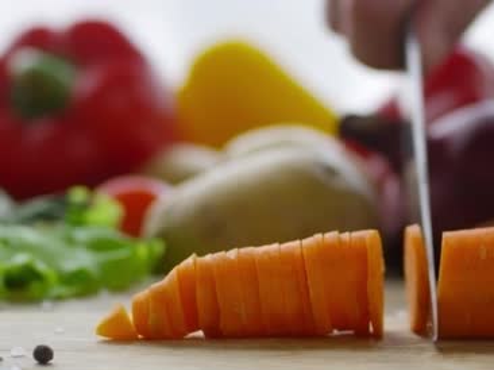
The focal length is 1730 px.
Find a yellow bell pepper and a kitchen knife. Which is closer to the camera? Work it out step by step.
Yellow bell pepper: pixel (243, 96), depth ≈ 90.3 cm
Kitchen knife: pixel (420, 158), depth ≈ 57.3 cm
Comparison: 57.3 < 90.3
Closer: kitchen knife
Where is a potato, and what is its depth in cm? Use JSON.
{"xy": [263, 203], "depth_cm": 64.0}
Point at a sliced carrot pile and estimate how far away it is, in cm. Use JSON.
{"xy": [265, 293], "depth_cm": 49.4}
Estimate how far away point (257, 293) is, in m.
0.495
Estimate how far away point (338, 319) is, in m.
0.498
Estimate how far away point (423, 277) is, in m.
0.506
